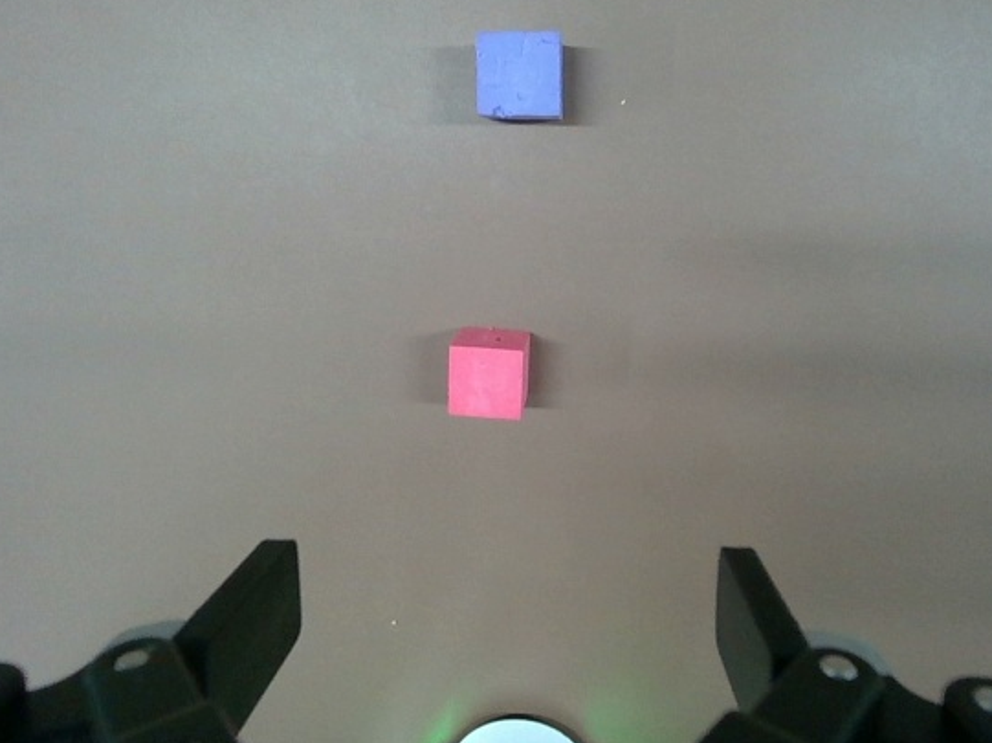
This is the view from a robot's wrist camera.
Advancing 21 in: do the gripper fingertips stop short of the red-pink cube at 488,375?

No.

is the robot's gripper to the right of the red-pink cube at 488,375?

Yes.

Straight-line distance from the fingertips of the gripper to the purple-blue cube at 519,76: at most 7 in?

No.

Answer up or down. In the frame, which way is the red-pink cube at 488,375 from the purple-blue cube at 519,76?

Down.

